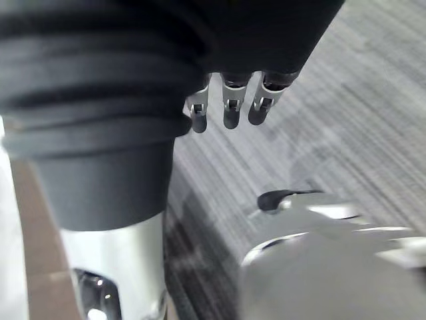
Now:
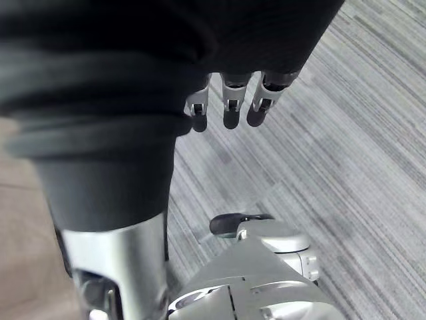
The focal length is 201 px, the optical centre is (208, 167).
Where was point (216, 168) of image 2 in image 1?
[261, 146]
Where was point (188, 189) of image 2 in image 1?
[233, 169]
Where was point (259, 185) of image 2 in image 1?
[309, 160]
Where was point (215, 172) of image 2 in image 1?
[260, 150]
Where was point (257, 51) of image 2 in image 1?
on the gripper
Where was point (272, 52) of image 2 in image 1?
on the gripper
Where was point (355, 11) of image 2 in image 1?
out of view
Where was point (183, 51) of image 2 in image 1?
on the gripper
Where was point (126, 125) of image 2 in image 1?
on the gripper
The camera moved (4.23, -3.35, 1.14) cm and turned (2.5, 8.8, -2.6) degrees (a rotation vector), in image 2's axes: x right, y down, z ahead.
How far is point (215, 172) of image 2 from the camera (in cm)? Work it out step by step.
In image 1: (260, 150)
Lens distortion: small
Corrected for the turn = (260, 150) rotated by (-2.5, -8.8, 2.6) degrees = (228, 161)
Parallax in x = 228 - 215 = 13 px
Pixels from centre = 228 - 208 = 20 px
Depth = (focal length × move right - pixels from centre × move ahead) / parallax = (201 × 4.23 - 20 × 1.14) / 13 = (850.23 - 22.8) / 13 = 827.43 / 13 = 63.6 cm
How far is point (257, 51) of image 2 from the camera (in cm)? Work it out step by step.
In image 1: it moves with the camera, so can't triangulate
Depth by eye ≈ 7.1 cm
